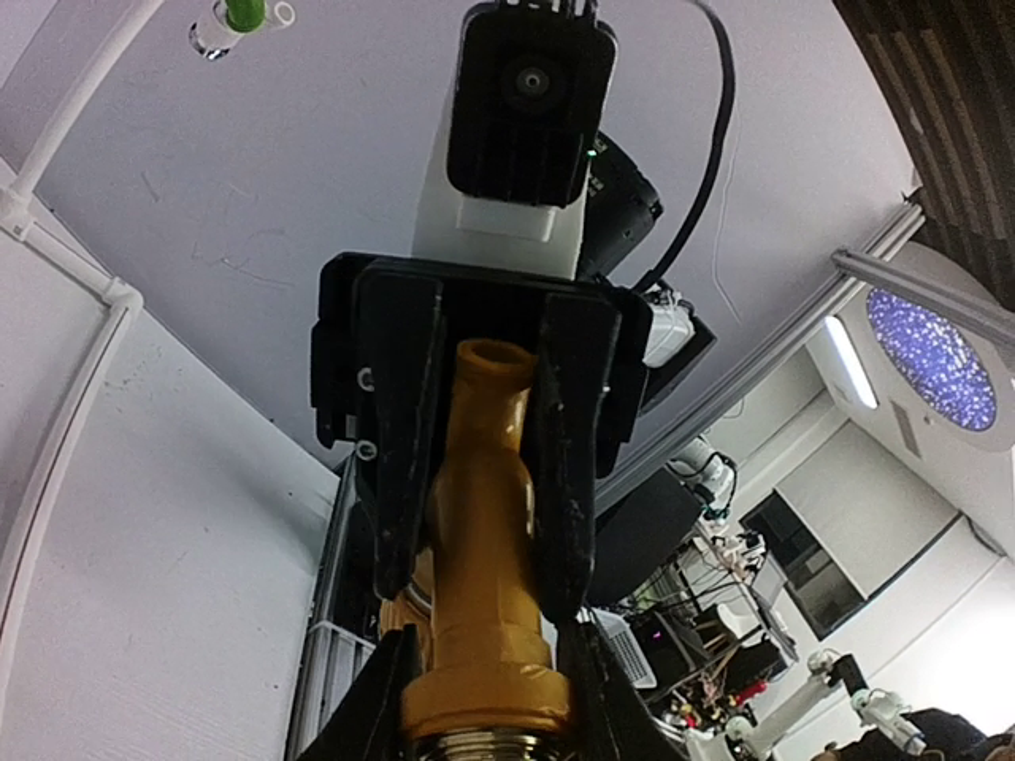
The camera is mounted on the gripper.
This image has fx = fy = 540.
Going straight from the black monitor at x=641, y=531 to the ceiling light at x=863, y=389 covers 3492 mm.
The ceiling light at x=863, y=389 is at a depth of 3758 mm.
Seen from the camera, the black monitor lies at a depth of 1486 mm.
